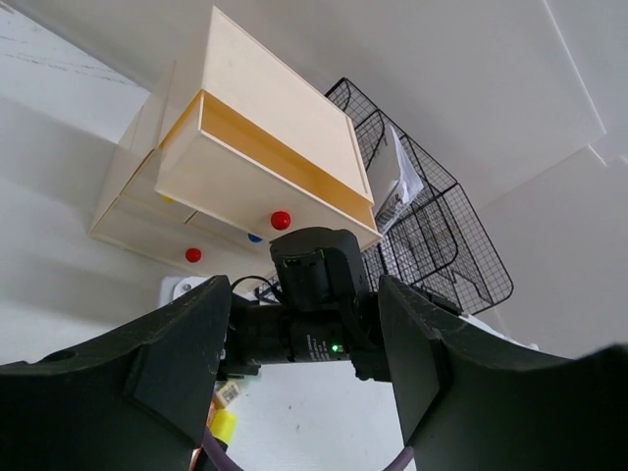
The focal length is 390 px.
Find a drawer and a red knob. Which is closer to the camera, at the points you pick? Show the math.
Drawer: pixel (131, 228), depth ≈ 43.3 cm
Red knob: pixel (280, 220), depth ≈ 36.0 cm
Compare the depths: 36.0 < 43.3
Closer: red knob
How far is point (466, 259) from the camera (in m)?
1.026
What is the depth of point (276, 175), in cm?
32.4
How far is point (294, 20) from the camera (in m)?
0.611
